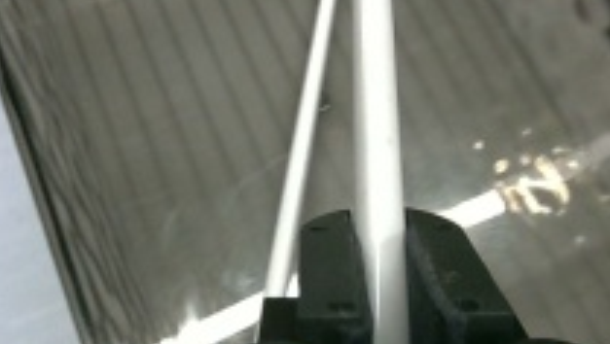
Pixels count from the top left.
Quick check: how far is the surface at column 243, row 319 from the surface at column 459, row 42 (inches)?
4.7 in
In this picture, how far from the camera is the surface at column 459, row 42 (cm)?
22.3 cm
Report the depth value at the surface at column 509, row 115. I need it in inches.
8.4 in
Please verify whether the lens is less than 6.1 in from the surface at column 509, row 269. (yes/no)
no
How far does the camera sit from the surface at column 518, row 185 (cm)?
20.3 cm
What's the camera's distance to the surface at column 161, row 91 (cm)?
21.5 cm
